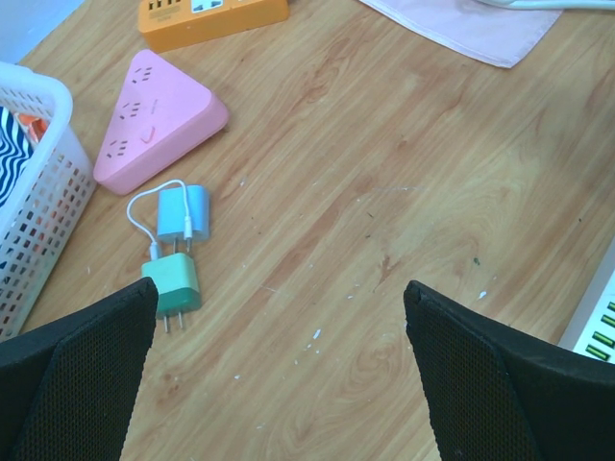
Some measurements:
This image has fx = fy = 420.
the green plug sideways correction (inches) = left by 3.5
forward distance from the fingertips along the tool axis to the green plug (inches) = 4.2
